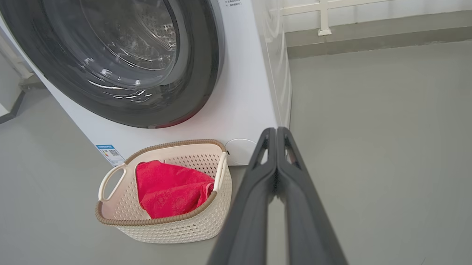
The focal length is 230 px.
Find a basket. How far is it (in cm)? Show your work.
Position in the image: (199, 154)
Edges: (158, 145), (168, 243)
Apparent span = sqrt((168 - 158)**2 + (243 - 145)**2) = 99 px
Real span ~ 25.5 cm
Depth = focal length * real span / apparent span = 230 * 25.5 / 99 = 59.2 cm
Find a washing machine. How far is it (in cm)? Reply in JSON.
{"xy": [135, 10], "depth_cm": 48.1}
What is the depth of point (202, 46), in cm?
42.4
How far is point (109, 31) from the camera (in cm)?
52.4
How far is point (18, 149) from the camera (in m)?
1.10
